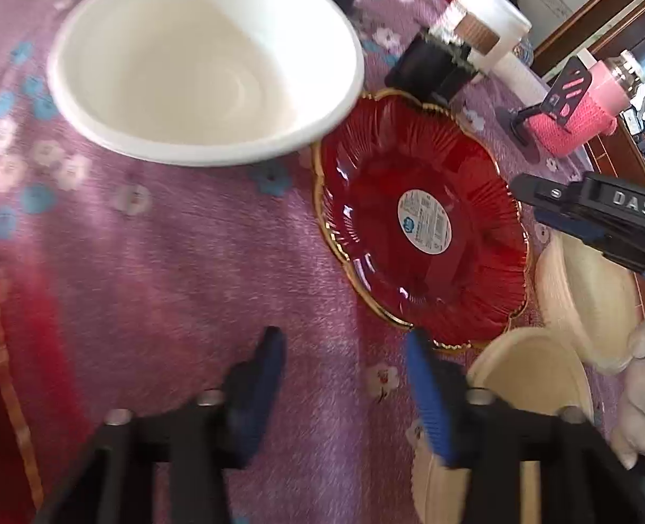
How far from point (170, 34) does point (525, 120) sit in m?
0.38

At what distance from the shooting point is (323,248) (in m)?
0.16

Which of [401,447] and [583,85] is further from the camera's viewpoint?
[583,85]

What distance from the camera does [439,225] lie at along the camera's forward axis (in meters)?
0.20

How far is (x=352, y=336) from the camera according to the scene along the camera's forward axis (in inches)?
5.92

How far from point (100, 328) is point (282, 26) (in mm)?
184

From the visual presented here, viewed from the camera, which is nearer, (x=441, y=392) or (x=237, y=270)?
(x=441, y=392)

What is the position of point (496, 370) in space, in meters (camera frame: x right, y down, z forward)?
(0.077, 0.050, 0.125)

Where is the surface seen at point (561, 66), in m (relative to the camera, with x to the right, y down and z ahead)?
(1.113, -0.917, 1.006)

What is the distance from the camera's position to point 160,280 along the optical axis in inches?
4.96

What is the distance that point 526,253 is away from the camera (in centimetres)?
18.9

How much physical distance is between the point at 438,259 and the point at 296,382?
112mm

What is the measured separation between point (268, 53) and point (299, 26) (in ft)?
0.09

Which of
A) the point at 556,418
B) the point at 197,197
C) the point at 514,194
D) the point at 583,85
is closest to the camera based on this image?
the point at 556,418

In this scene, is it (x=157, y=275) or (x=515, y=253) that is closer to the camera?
(x=157, y=275)

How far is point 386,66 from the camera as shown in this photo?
9.66 inches

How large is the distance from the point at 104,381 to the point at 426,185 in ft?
0.70

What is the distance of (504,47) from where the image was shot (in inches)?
9.94

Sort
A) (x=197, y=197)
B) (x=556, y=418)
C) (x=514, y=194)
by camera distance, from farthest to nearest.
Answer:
(x=514, y=194)
(x=197, y=197)
(x=556, y=418)

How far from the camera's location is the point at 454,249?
19.7 cm

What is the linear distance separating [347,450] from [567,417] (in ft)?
0.32

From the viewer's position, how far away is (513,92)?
1.188 feet

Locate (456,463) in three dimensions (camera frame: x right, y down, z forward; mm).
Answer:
(30, 48, 61)
